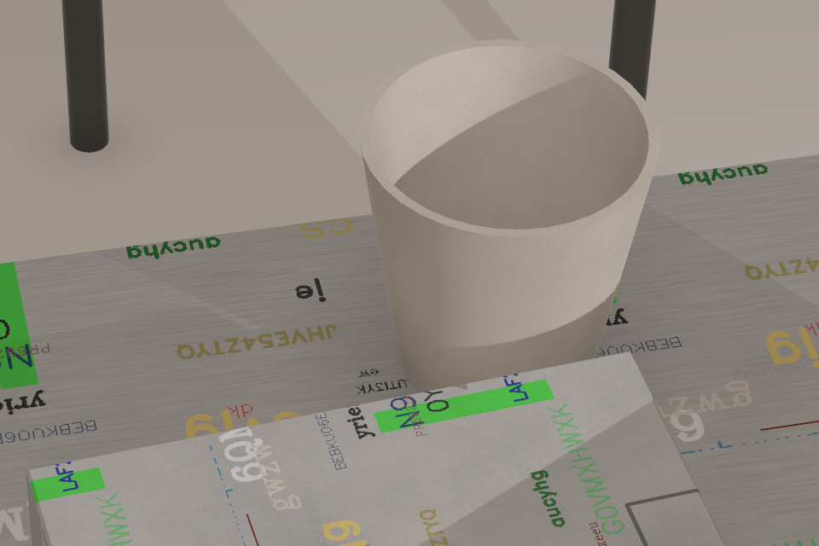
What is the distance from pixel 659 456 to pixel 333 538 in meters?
0.091

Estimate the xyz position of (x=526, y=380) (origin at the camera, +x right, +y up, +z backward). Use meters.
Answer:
(0.032, -0.029, -0.867)

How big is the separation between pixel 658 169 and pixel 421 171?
1.367m

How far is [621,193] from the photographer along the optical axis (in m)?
0.940

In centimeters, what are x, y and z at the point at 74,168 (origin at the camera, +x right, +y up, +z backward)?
(-23.8, 7.4, -229.4)

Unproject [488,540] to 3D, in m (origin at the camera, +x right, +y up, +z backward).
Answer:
(0.020, -0.068, -0.825)

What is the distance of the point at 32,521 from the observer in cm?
84.6

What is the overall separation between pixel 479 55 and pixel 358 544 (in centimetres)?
18.3

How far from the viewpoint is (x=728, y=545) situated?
0.918 meters

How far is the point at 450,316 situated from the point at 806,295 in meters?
0.135

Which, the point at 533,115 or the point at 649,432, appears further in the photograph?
the point at 533,115

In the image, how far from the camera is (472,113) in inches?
37.58

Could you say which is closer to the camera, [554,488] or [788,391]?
[554,488]

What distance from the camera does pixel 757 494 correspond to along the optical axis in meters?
0.933

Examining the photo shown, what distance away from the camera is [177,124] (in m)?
2.331

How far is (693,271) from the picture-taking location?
1.001 m

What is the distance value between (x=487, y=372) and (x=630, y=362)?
0.231 ft

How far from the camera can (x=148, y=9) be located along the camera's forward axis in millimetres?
2426

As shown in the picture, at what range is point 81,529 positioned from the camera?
824 millimetres

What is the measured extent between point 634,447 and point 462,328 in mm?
87
